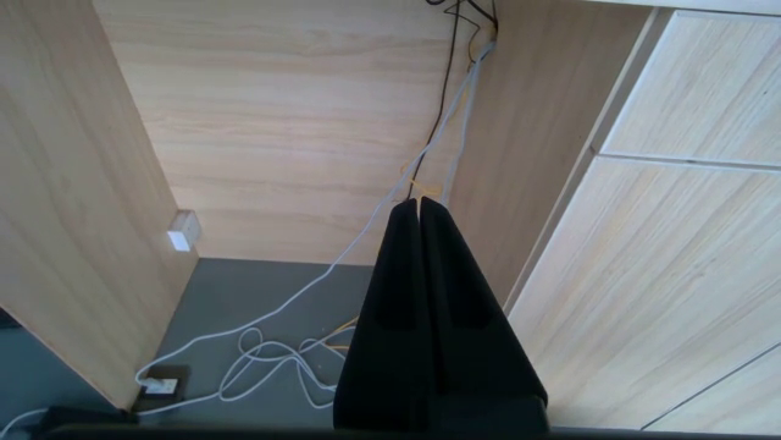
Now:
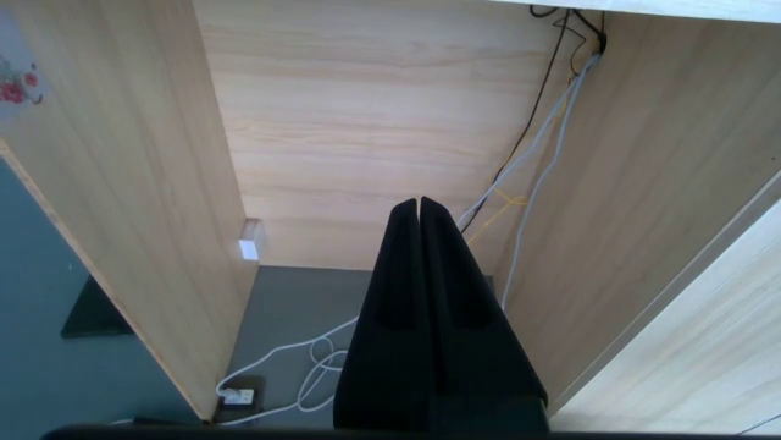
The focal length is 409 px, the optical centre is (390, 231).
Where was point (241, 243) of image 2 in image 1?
[170, 235]
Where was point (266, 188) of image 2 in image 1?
[193, 179]
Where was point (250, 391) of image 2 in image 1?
[174, 381]
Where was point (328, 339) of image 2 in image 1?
[257, 329]
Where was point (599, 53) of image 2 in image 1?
[494, 40]
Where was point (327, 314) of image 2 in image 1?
[261, 306]
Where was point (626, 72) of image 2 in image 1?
[506, 57]
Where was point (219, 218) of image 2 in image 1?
[136, 207]
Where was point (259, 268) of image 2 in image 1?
[198, 260]
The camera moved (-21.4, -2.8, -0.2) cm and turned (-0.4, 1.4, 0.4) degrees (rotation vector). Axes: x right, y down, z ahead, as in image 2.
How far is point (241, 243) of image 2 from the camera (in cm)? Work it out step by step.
Match in image 1: (170, 235)
Lens distortion: small
With the camera's turn undone = (170, 235) rotated by (0.4, -1.4, -0.4) degrees = (157, 234)
Parallax in x = 157 − 241 = -84 px
Pixels from centre = 157 − 390 = -233 px
Depth = (focal length × move right − pixels from centre × move ahead) ÷ parallax = (409 × (-21.4) − (-233) × (-0.2)) ÷ (-84) = (-8752.6 − 46.6) ÷ (-84) = -8799.2 ÷ (-84) = 104.8 cm
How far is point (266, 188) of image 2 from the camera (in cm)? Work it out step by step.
Match in image 1: (193, 179)
Lens distortion: small
With the camera's turn undone = (193, 179) rotated by (0.4, -1.4, -0.4) degrees = (180, 177)
Parallax in x = 180 − 266 = -86 px
Pixels from centre = 180 − 390 = -210 px
Depth = (focal length × move right − pixels from centre × move ahead) ÷ parallax = (409 × (-21.4) − (-210) × (-0.2)) ÷ (-86) = (-8752.6 − 42) ÷ (-86) = -8794.6 ÷ (-86) = 102.3 cm
